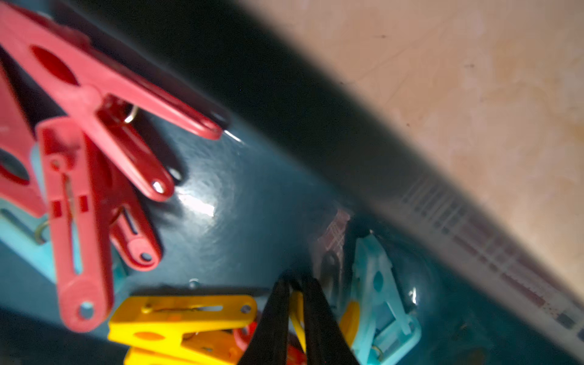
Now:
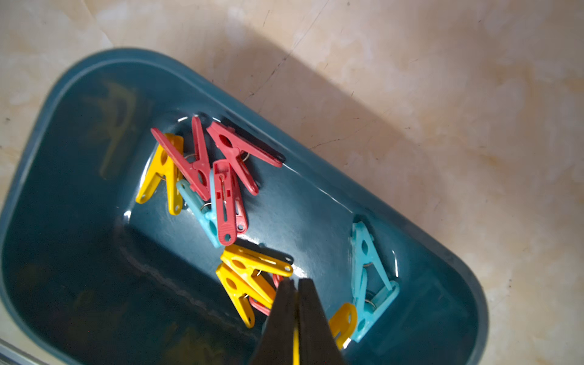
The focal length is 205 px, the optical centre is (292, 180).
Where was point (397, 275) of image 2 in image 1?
[415, 307]
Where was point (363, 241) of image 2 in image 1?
[377, 272]
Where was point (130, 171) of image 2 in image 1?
out of view
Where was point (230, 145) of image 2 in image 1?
[72, 79]
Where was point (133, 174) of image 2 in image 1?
out of view
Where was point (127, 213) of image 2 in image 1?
out of view
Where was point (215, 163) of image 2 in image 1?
[45, 128]
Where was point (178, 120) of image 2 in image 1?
out of view
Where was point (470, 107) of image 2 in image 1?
[578, 31]
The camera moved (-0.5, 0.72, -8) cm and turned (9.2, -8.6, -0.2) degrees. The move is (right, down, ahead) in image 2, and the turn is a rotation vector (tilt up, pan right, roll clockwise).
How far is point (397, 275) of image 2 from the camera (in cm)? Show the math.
In image 1: (415, 307)
Lens distortion: small, but non-square pixels can throw off triangulation
Depth ≈ 16.7 cm
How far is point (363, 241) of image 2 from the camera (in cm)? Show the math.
In image 1: (377, 272)
Lens distortion: small
With the camera's turn undone = (377, 272) rotated by (-9.2, 8.6, 0.2) degrees = (426, 326)
Shift in y = 326 - 241 = 85 px
Pixels from centre = 326 - 180 = 146 px
Depth = (focal length * move down - pixels from centre * move ahead) / shift = (205 * 0.72 - 146 * (-8)) / 85 = (147.6 - (-1168)) / 85 = 1315.6 / 85 = 15.5 cm
